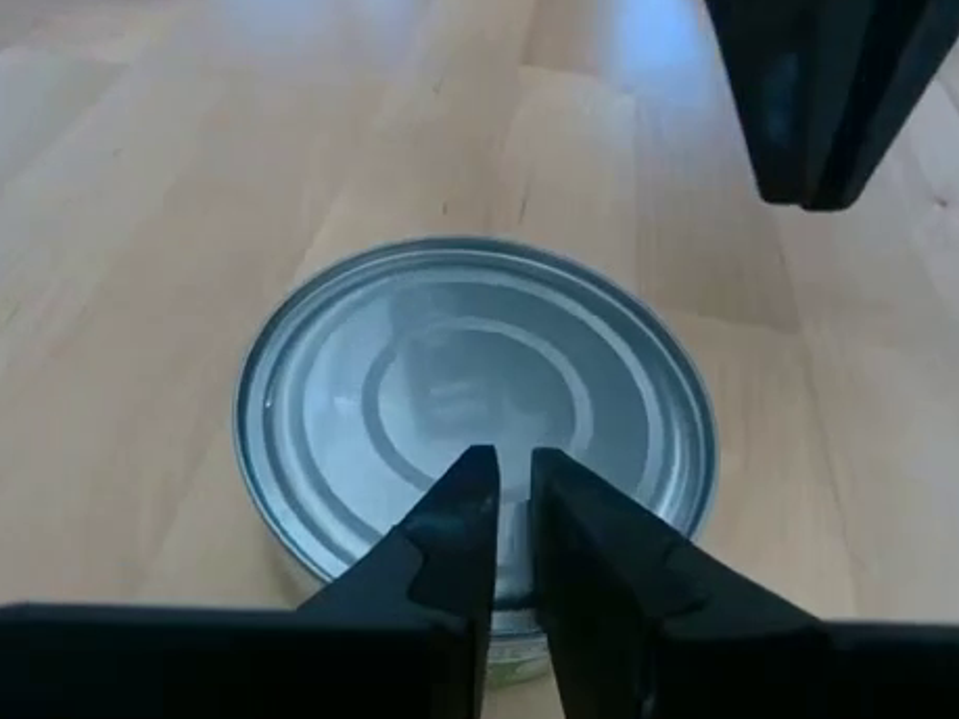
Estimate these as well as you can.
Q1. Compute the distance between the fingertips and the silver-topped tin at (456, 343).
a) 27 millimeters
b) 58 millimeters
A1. a) 27 millimeters

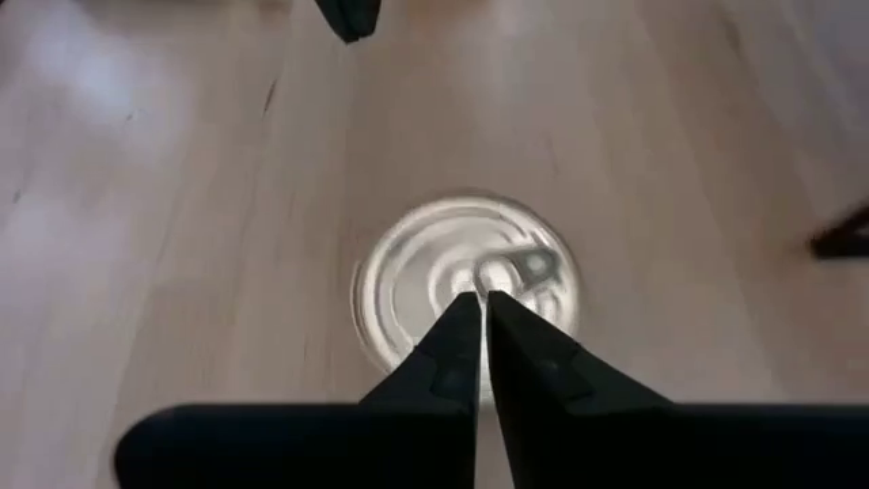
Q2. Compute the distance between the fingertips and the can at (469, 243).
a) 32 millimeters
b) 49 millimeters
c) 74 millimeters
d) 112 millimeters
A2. d) 112 millimeters

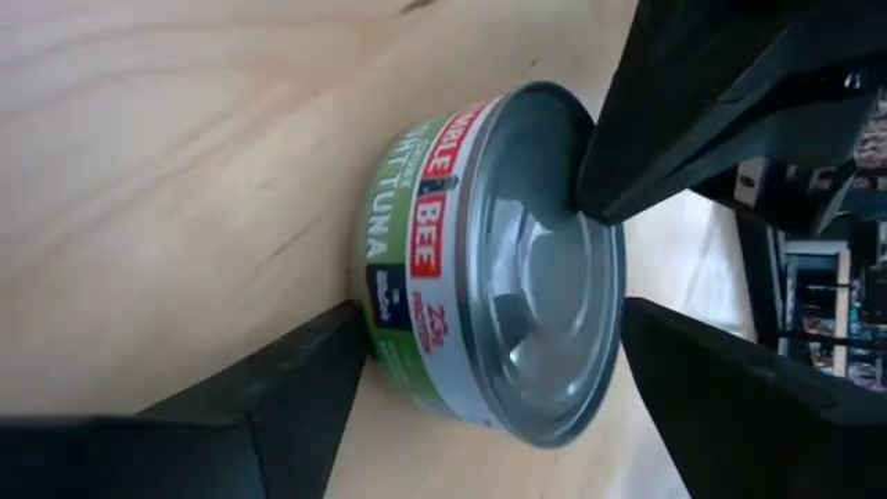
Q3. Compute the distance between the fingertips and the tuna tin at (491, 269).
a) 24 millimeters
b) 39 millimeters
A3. a) 24 millimeters

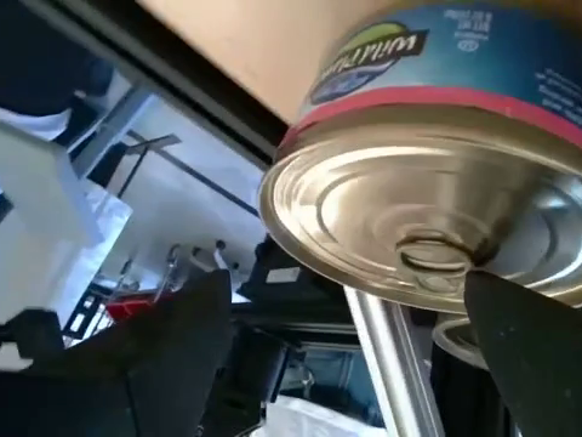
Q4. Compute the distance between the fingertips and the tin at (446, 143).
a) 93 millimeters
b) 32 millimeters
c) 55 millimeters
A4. c) 55 millimeters

